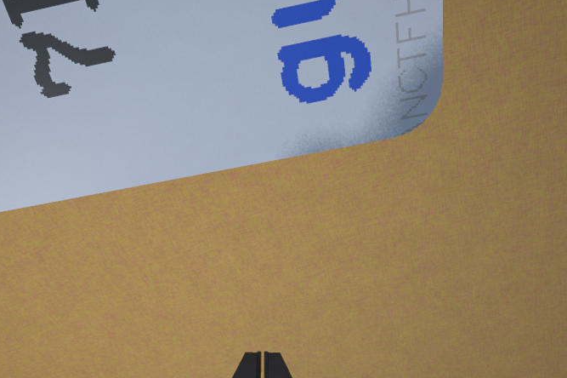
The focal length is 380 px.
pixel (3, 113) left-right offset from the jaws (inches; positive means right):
-3
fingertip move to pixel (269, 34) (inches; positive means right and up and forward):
0, 4, 0
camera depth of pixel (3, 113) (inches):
4
